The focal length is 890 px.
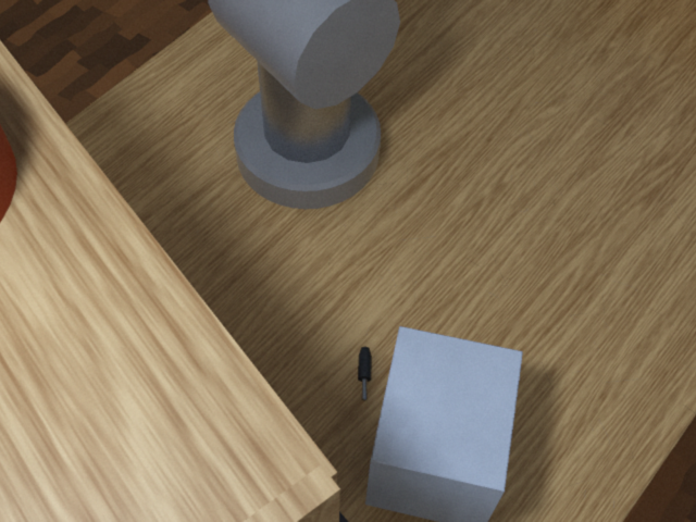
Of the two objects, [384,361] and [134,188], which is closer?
[384,361]

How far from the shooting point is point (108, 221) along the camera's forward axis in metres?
0.43

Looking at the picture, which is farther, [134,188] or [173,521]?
[134,188]

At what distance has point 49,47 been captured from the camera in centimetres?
195.1

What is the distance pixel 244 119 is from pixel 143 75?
14.4 centimetres

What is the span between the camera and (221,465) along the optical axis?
1.196 ft

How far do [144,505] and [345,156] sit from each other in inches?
18.82

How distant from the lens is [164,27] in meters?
1.99

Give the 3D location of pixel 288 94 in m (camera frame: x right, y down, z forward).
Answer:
(-0.048, -0.134, 0.709)

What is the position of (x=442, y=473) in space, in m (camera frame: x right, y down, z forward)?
(0.060, 0.136, 0.571)

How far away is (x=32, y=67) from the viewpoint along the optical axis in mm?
1918

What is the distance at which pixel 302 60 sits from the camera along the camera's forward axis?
0.63m

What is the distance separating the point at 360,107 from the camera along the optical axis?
0.82 m

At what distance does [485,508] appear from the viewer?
1.976ft

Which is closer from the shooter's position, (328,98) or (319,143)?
(328,98)

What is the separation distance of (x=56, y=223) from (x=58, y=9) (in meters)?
1.76

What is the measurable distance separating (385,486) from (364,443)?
0.243ft
